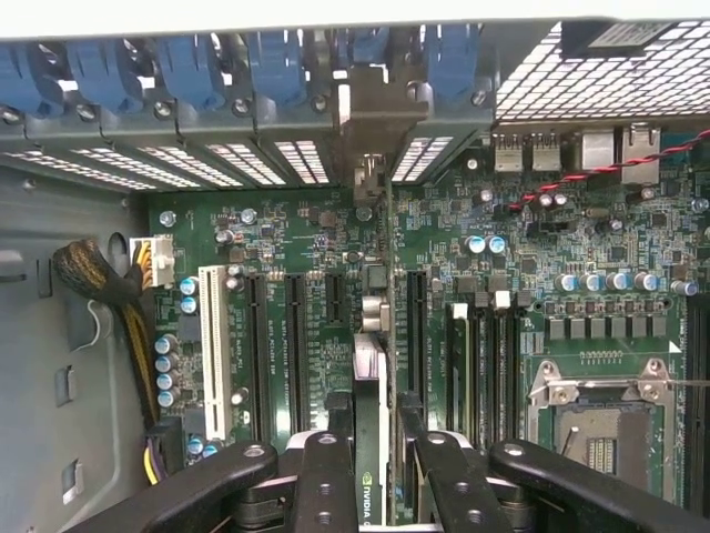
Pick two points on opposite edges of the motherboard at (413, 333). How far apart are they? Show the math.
Actual size ≈ 27.2 cm
Edges: (157, 350), (687, 316)
Size in the image = √((687 − 157)² + (350 − 316)²) = 531 px
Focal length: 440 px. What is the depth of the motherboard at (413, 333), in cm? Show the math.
Depth = focal length × actual size / size in the image = 440 × 27.2 / 531 = 22.5 cm
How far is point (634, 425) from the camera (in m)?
0.224
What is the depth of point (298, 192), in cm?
22.1
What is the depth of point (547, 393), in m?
0.223
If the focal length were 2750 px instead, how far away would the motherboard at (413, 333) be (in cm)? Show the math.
Depth = focal length × actual size / size in the image = 2750 × 27.2 / 531 = 140.9 cm
